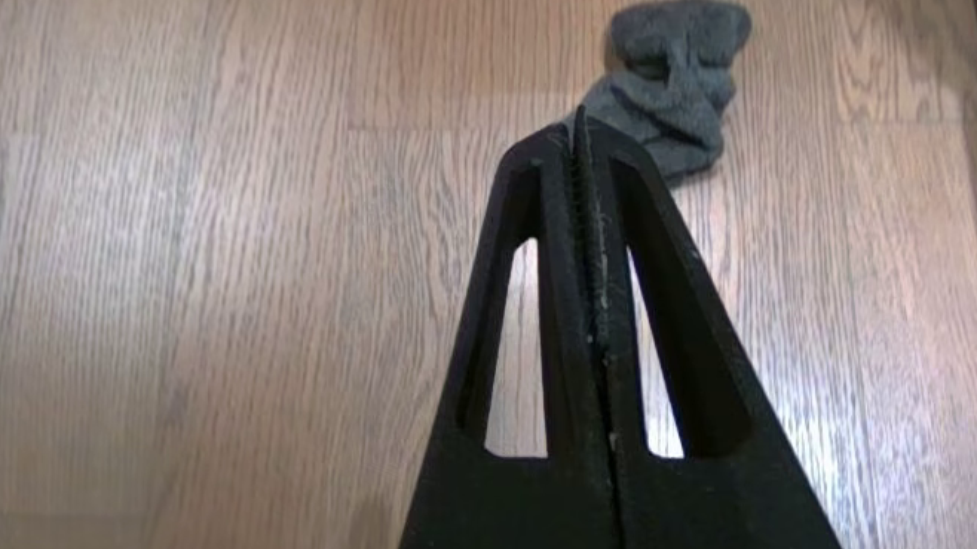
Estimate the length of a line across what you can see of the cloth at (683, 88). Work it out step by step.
Actual size: about 10.4 cm
Opposite edges: (605, 70), (732, 100)
Apparent size = sqrt((732 - 605)^2 + (100 - 70)^2) = 130 px
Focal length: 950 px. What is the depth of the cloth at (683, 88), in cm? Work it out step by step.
Distance = focal length * actual size / apparent size = 950 * 10.4 / 130 = 76.0 cm
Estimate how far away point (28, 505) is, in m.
0.68
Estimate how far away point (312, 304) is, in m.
0.71
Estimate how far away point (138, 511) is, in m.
0.67
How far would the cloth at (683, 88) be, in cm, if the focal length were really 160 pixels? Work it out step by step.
Distance = focal length * actual size / apparent size = 160 * 10.4 / 130 = 12.8 cm
